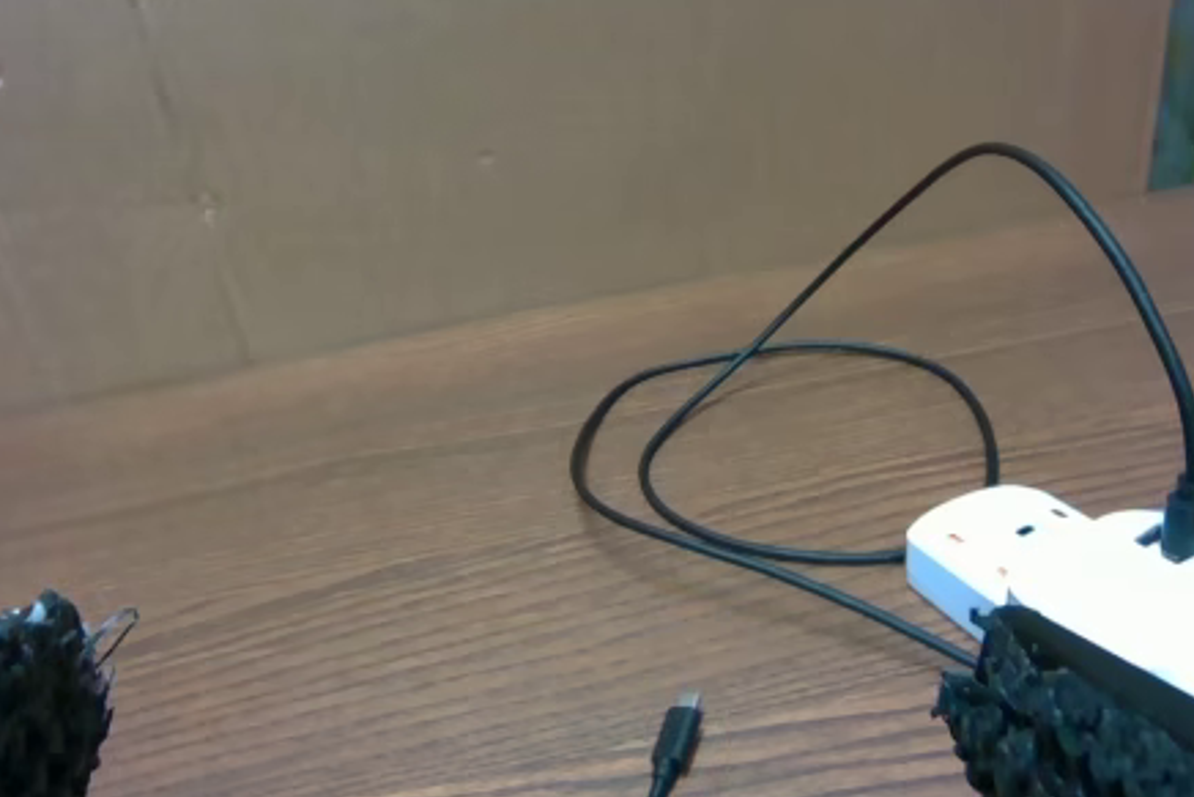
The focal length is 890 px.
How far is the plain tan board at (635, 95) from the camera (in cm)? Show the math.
True size ≈ 66.8 cm
Endpoints: (176, 95), (1154, 95)
Apparent size = 1154 − 176 = 978 px
Distance from the camera = focal length × true size ÷ apparent size = 890 × 66.8 ÷ 978 = 60.8 cm
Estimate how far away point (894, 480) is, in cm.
39.9
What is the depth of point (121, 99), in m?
0.568
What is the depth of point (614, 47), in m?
0.579
